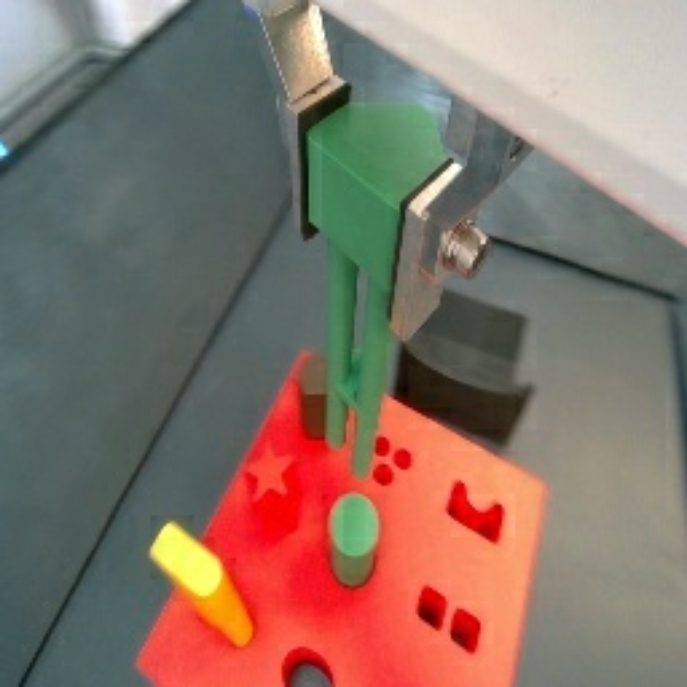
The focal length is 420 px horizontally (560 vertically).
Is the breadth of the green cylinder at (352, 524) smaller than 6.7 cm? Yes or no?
yes
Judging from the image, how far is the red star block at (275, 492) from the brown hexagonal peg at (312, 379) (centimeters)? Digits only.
7.4
